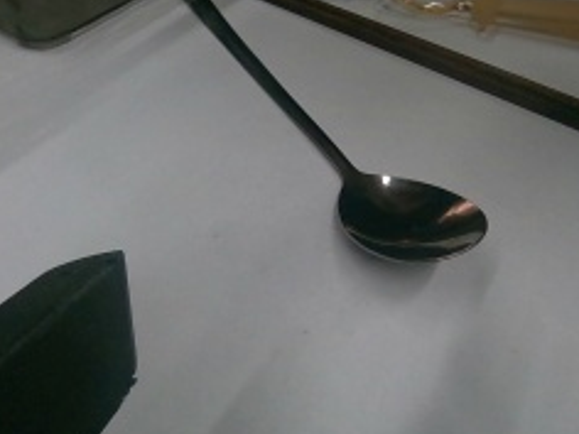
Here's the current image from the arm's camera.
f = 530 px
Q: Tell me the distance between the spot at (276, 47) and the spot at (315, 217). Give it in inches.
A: about 3.5 inches
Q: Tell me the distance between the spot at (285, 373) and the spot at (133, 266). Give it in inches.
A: about 2.1 inches
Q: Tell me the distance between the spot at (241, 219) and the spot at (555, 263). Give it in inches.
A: about 3.9 inches
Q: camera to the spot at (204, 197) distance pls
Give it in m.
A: about 0.168 metres
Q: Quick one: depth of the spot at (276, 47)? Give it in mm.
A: about 221 millimetres
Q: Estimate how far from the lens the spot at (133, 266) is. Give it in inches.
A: about 5.9 inches
